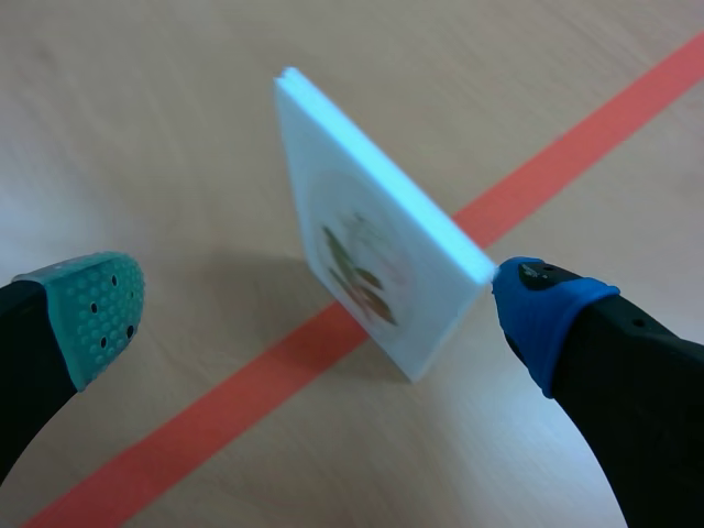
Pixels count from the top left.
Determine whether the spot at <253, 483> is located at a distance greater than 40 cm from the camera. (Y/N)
N.
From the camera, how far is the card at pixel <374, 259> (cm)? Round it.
11 cm.
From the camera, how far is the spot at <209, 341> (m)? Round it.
0.17 m.
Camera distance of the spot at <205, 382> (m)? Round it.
0.17 m.
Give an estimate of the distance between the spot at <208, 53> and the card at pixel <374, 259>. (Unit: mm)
193 mm.
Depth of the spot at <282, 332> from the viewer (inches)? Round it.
7 in.
